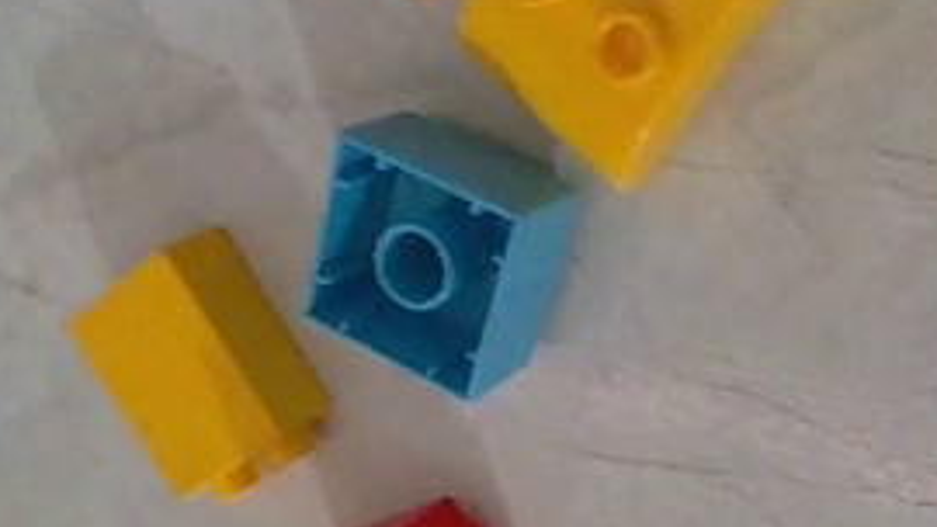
> If this picture were projected onto a translucent screen, which side would the small yellow brick seen at x=189, y=344 be on for someone watching from behind it: left or right?
right
> Which way would a fan aimed from the small yellow brick seen at x=189, y=344 at the blue brick seen at x=442, y=251 push the air, left or right as seen by the camera?
right
> With y measured upward from the image's bottom edge, which of the small yellow brick seen at x=189, y=344 or the blue brick seen at x=442, y=251 comes first when sorting by y ascending?
the small yellow brick
